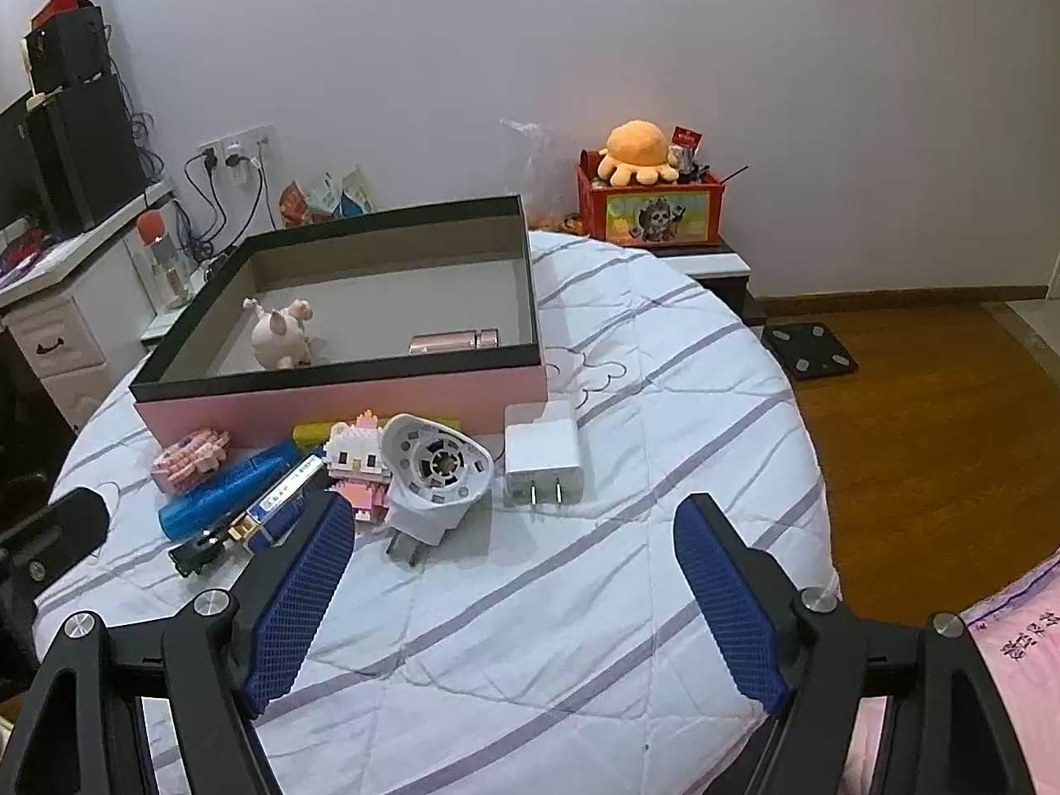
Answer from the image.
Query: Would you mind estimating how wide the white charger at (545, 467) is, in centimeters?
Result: 3.8 centimeters
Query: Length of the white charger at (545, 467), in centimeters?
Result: 5.5 centimeters
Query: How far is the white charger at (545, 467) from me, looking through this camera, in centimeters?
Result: 24.8 centimeters
